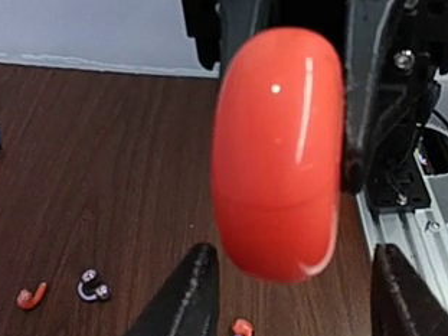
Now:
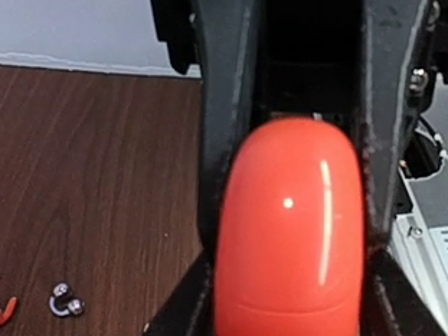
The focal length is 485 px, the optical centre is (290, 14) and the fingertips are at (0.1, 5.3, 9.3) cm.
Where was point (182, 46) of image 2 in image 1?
[209, 40]
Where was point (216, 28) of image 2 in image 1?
[234, 4]
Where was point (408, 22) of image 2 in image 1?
out of view
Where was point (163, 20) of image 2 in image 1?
[192, 18]
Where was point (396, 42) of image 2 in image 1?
[374, 12]
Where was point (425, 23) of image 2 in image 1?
[401, 2]
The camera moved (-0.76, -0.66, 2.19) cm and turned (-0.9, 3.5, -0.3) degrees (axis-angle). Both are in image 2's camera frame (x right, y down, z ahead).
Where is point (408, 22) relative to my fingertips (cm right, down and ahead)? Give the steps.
In image 1: out of view, so can't triangulate
Estimated depth: about 9.6 cm
Right of the camera = (x - centre x) * depth / focal length = (408 - 290) * 9.6 / 485 = 2.3 cm
Down from the camera = (y - centre y) * depth / focal length = (22 - 14) * 9.6 / 485 = 0.2 cm
From the fingertips = (right, down, depth) - fingertips = (2.3, 0.2, 9.6) - (0.1, 5.3, 9.3) = (2.2, -5.1, 0.3) cm
Would closing now pinch that exact spot? no
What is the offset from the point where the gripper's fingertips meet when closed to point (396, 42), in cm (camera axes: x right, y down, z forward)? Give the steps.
In image 1: (374, 12)
Lens distortion: small
Without the rotation = (374, 12) rotated by (0.9, -3.5, 0.3) degrees = (344, 5)
Disparity in x = 344 - 396 = -52 px
Pixels from centre = 344 - 290 = 54 px
Depth = (focal length * move right - pixels from centre * move ahead) / disparity = (485 * (-0.76) - 54 * 2.19) / (-52) = (-368.6 - 118.26) / (-52) = -486.86 / (-52) = 9.4 cm
Right of the camera = (x - centre x) * depth / focal length = (396 - 290) * 9.4 / 485 = 2.1 cm
Down from the camera = (y - centre y) * depth / focal length = (42 - 14) * 9.4 / 485 = 0.5 cm
From the fingertips = (right, down, depth) - fingertips = (2.1, 0.5, 9.4) - (0.1, 5.3, 9.3) = (2.0, -4.8, 0.1) cm
Would closing now pinch that exact spot? no
